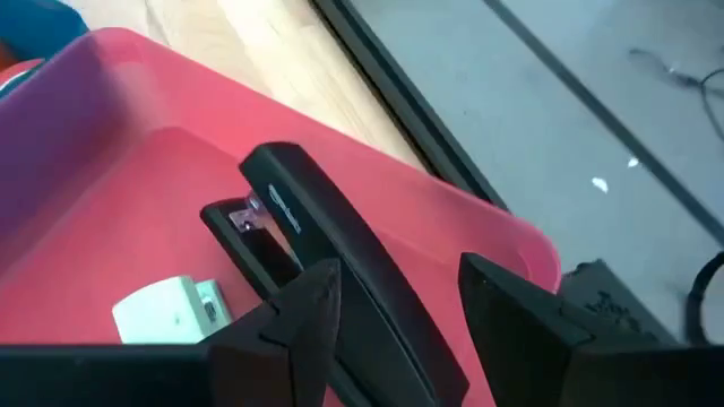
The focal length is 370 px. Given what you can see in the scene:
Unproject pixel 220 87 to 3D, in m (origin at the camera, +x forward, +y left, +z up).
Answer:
(0.188, 0.074, 0.061)

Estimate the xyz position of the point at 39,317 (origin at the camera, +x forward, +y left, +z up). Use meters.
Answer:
(0.192, 0.171, -0.058)

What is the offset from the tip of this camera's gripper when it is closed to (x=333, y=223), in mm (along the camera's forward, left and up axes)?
(47, 23, 11)

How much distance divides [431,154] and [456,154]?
1.5 cm

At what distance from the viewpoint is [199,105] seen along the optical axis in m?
0.212

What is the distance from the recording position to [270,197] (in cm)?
16.6

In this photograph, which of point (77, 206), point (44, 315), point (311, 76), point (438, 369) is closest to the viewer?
point (438, 369)

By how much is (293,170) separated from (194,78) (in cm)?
8.1

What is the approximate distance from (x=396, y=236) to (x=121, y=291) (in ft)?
0.512

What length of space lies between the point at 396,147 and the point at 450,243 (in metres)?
0.081

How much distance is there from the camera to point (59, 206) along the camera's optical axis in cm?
20.9

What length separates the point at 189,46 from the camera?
27.6 centimetres

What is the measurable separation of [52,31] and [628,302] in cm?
37.5

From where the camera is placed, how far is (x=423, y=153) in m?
0.241

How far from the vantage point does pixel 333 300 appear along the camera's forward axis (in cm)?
8.9

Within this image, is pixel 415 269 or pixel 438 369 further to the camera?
pixel 415 269

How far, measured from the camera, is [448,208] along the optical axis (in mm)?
174

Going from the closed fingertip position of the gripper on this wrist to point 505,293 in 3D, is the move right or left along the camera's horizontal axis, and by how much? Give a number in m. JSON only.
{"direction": "right", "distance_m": 0.019}

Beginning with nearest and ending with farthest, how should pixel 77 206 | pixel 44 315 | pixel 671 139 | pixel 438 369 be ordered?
pixel 438 369, pixel 44 315, pixel 77 206, pixel 671 139

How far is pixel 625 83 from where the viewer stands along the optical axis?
1.253m

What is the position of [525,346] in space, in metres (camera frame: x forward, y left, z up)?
(0.070, -0.031, -0.027)

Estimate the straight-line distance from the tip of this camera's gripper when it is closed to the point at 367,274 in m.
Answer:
0.042

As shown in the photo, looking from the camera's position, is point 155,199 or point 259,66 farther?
point 259,66

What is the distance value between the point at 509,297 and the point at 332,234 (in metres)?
0.089

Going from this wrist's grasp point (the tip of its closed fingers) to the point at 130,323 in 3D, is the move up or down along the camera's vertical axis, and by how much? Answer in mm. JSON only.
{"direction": "down", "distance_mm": 27}

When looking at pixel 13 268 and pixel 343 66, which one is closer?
pixel 13 268

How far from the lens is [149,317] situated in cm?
14.2
